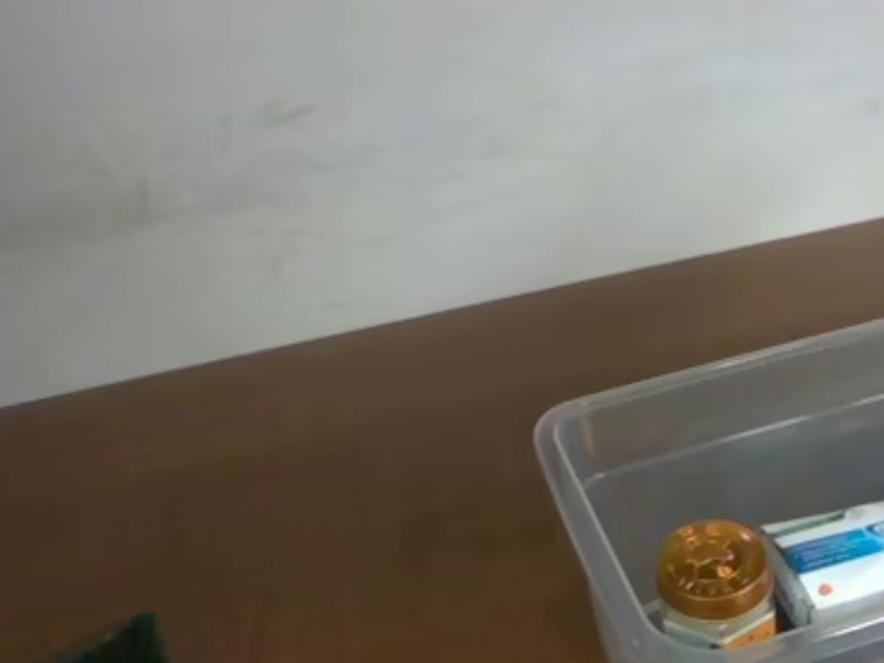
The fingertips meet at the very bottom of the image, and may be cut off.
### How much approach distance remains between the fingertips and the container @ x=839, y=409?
8.2 inches

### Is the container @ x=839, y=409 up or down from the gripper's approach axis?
down

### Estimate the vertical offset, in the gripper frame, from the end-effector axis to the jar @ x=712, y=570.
4.3 inches down

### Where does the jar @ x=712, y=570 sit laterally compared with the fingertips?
2.1 inches to the right

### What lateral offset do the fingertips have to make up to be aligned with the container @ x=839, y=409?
4.5 inches to the right

